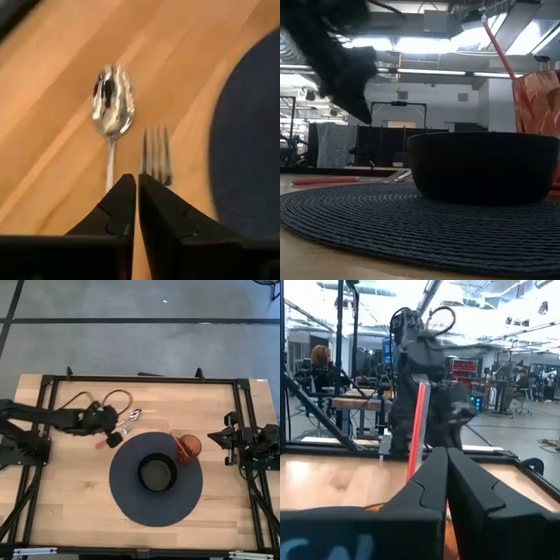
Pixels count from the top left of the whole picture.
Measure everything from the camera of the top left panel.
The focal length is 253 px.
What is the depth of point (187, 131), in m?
0.238
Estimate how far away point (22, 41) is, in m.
0.315
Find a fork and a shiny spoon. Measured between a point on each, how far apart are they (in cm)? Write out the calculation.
Fork: pixel (157, 151), depth ≈ 23.4 cm
Shiny spoon: pixel (112, 100), depth ≈ 25.2 cm
Offset in the image plane ≈ 6.5 cm
Depth offset = 25.2 − 23.4 = 1.8 cm
Distance = √(offset in the image plane² + depth offset²) = √(6.5² + 1.8²) = 6.7 cm
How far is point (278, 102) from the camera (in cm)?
23.4
